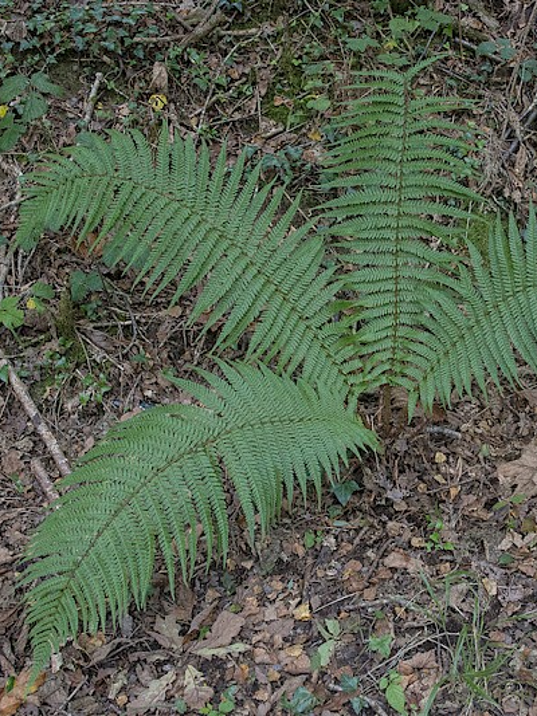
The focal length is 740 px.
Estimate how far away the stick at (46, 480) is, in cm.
277.0
